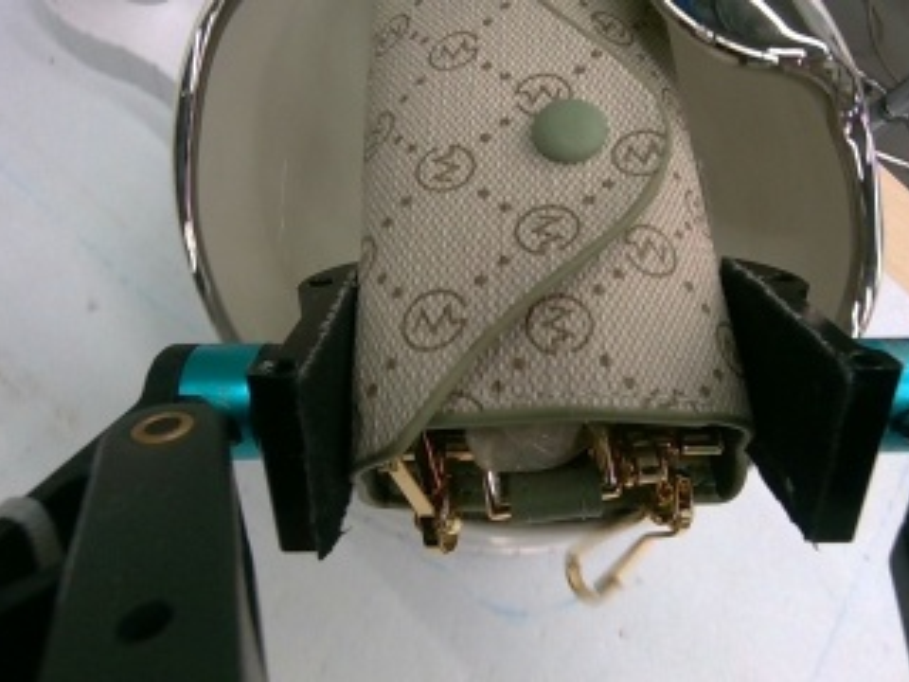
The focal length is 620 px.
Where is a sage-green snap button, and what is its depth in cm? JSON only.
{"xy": [569, 129], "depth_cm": 9.2}
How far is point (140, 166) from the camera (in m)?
0.182
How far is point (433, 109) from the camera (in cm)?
9.8
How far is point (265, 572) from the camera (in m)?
0.158
